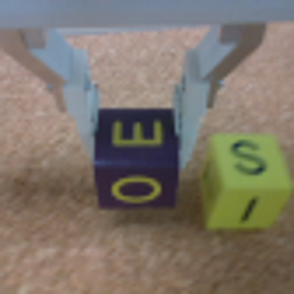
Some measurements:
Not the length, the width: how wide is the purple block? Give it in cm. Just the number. 3.5
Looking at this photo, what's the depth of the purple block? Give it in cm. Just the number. 16.2
